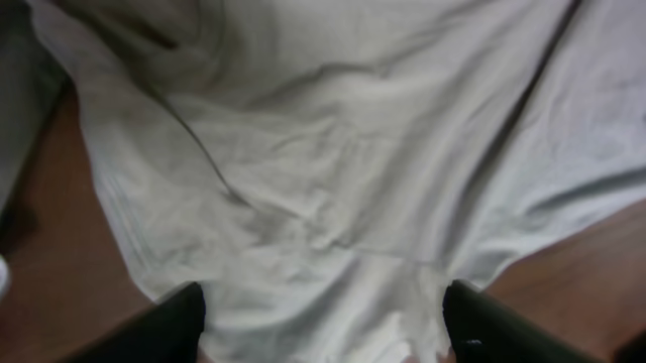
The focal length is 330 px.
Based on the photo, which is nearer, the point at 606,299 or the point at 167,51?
the point at 167,51

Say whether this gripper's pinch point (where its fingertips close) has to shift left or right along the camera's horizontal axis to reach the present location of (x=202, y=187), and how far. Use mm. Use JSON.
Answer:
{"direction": "left", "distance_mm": 75}

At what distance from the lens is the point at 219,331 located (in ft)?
0.696

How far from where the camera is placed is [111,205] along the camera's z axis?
0.617ft

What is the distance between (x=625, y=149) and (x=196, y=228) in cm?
38.9

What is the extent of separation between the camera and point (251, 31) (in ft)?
0.664

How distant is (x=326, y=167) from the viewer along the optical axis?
0.224m

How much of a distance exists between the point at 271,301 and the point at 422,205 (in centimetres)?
13.1

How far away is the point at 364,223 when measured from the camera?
237 millimetres

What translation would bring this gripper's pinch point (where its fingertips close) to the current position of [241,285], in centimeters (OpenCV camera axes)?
(-5.4, 3.5, 11.9)

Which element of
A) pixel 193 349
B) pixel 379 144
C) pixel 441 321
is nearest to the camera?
pixel 193 349

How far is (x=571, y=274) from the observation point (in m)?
0.303

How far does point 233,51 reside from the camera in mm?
201

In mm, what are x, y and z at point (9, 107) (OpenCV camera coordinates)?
(-147, -35, 152)

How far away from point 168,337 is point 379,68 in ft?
0.680

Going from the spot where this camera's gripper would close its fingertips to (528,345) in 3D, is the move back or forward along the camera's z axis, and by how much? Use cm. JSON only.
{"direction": "back", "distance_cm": 3.7}

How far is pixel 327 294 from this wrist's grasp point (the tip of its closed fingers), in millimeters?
145

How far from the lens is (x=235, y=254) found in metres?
0.212

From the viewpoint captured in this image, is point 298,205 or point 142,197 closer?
point 142,197

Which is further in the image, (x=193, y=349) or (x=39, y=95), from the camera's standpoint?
(x=39, y=95)

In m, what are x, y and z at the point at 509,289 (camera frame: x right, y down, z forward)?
(0.159, 0.094, 0.281)

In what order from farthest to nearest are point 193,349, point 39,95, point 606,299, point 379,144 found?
point 606,299 > point 379,144 > point 39,95 > point 193,349

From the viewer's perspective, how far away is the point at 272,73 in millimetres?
208

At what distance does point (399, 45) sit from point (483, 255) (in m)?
0.181

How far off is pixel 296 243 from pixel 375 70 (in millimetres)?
132

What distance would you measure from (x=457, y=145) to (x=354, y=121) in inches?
3.47

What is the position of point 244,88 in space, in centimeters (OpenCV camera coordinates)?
(-5.0, -5.8, 20.5)
